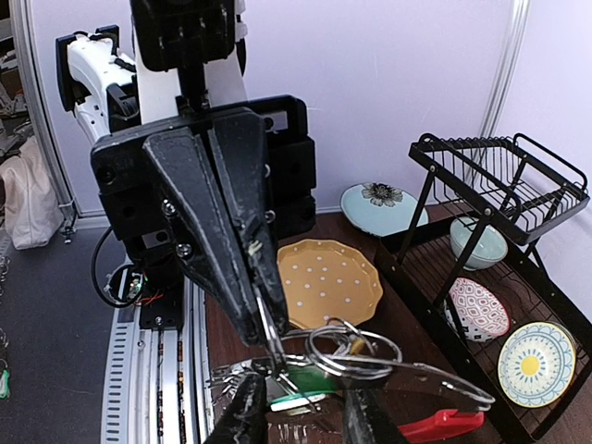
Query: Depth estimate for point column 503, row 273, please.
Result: Approximately 21.1 in.
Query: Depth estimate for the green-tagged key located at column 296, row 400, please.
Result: Approximately 3.2 in.
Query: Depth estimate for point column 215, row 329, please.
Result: Approximately 17.2 in.
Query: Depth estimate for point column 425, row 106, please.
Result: Approximately 25.3 in.
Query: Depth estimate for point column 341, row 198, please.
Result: Approximately 27.0 in.
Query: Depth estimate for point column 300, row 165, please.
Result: Approximately 5.9 in.
